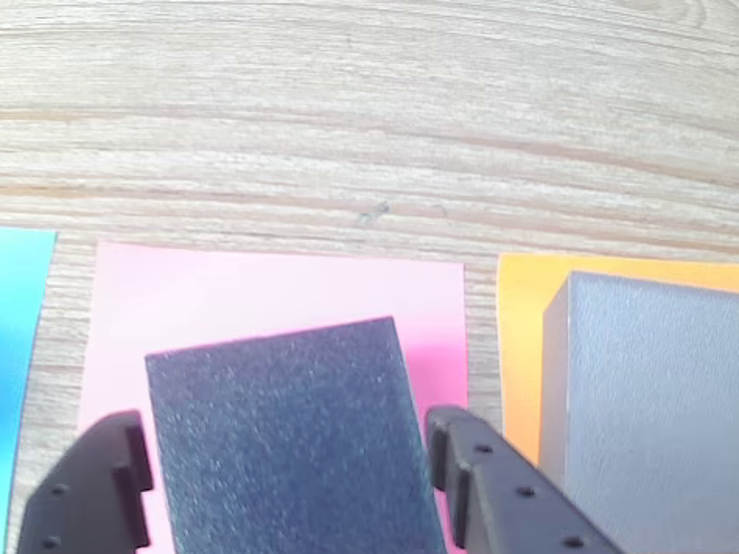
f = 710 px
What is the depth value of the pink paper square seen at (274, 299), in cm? Around 24.7 cm.
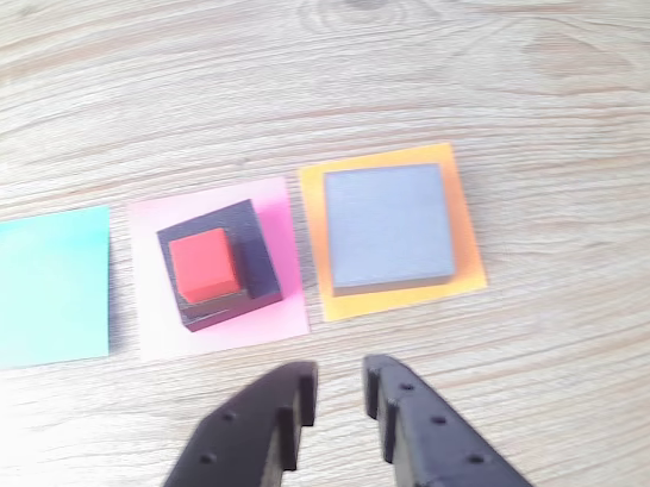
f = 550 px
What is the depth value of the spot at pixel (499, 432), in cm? Around 31.6 cm.
